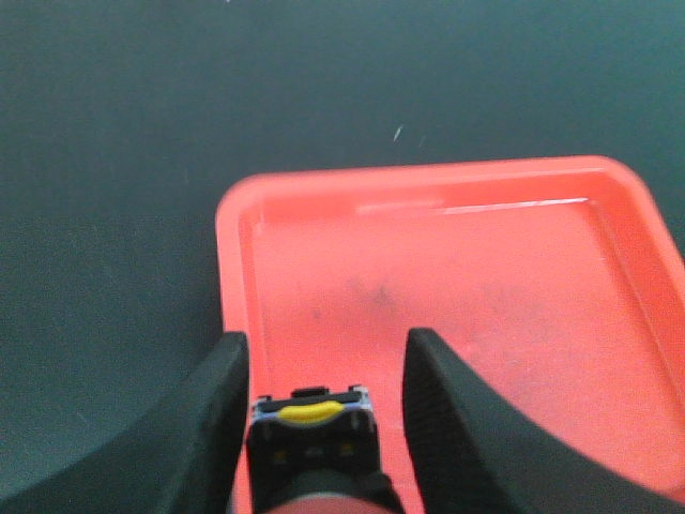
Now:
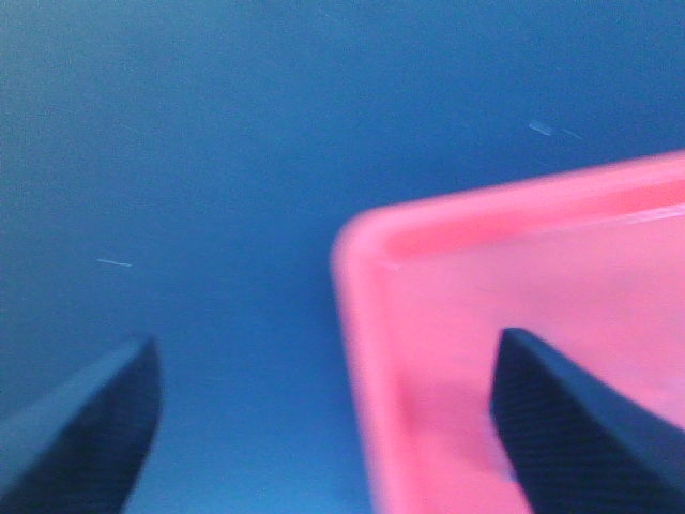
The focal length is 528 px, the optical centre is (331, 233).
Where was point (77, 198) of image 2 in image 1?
out of view
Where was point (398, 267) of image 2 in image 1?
[269, 230]
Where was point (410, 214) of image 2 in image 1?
[284, 183]
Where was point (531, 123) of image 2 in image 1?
[390, 123]
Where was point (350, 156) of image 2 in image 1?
[230, 129]
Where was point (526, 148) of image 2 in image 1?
[384, 143]
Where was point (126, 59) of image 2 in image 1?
out of view
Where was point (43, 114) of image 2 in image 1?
out of view
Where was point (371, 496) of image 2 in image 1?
hidden
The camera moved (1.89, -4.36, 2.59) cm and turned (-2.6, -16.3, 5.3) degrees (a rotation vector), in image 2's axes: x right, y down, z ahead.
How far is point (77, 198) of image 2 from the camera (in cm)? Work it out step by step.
In image 1: out of view, so can't triangulate
Depth ≈ 44.4 cm
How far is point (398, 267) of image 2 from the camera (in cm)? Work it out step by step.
In image 1: (269, 230)
Lens distortion: small
With the camera's turn undone = (269, 230) rotated by (2.6, 16.3, -5.3) degrees = (419, 205)
Disparity in y = 205 − 267 = -62 px
Pixels from centre = 205 − 233 = -28 px
Depth = (focal length × move down − pixels from centre × move ahead) ÷ disparity = (528 × (-4.36) − (-28) × 2.59) ÷ (-62) = (-2302.08 − (-72.52)) ÷ (-62) = -2229.56 ÷ (-62) = 36.0 cm
